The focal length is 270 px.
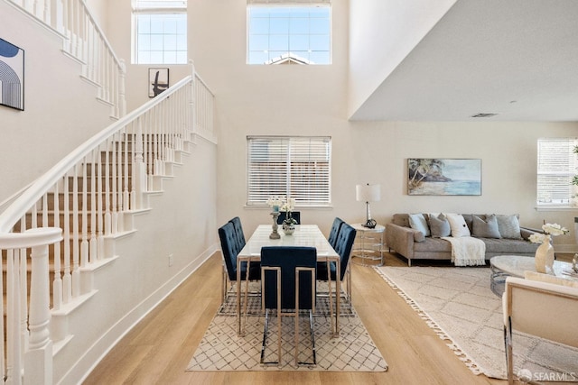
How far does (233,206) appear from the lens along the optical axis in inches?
203

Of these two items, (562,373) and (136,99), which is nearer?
(562,373)

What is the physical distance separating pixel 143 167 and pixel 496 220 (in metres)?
5.56

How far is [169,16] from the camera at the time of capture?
5168 mm

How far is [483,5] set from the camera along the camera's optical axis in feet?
5.79

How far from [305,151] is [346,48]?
2.10 meters

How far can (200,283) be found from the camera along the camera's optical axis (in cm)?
353

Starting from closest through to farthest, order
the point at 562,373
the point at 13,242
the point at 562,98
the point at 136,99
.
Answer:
1. the point at 13,242
2. the point at 562,373
3. the point at 562,98
4. the point at 136,99

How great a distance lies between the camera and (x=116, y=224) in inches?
90.2

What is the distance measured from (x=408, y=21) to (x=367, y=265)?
11.3 feet

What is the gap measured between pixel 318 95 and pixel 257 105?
3.89 feet

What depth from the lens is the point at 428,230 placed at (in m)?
4.72

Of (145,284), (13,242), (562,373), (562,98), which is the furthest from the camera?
(562,98)

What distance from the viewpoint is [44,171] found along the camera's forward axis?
2.63 metres

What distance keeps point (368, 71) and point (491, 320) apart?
10.8 feet

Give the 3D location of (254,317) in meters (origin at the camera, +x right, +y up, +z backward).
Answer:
(-0.35, -1.28, -2.72)

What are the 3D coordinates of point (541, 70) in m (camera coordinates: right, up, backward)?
(2.60, 1.25, -2.75)

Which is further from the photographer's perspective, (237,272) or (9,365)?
(237,272)

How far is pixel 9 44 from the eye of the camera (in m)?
2.27

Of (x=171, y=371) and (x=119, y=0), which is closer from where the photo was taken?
(x=171, y=371)

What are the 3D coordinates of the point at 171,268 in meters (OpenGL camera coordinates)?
(-1.45, -0.93, -3.28)

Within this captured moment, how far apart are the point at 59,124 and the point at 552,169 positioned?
25.9ft

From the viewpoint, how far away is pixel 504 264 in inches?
124
